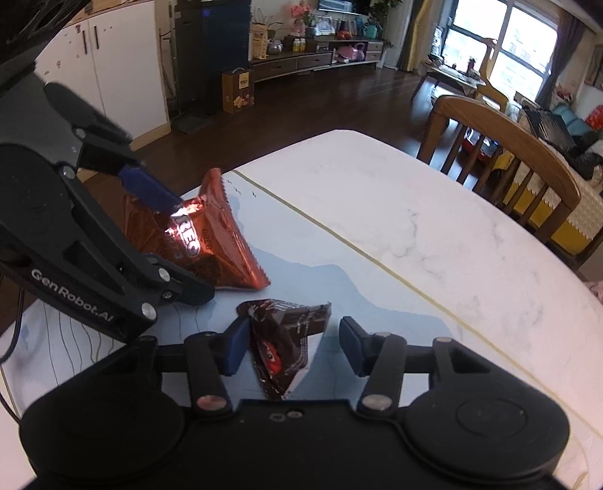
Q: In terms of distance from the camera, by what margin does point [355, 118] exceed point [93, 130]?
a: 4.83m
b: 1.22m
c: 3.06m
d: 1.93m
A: d: 1.93m
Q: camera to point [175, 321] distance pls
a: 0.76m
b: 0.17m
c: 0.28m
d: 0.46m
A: b: 0.17m
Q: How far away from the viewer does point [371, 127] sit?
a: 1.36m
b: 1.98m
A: b: 1.98m
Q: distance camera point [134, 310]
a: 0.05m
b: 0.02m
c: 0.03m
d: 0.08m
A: d: 0.08m
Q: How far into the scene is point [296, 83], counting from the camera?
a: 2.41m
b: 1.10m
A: a: 2.41m
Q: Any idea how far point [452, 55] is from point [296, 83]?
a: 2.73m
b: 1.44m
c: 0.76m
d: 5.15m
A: a: 2.73m
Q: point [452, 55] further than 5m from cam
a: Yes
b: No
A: b: No
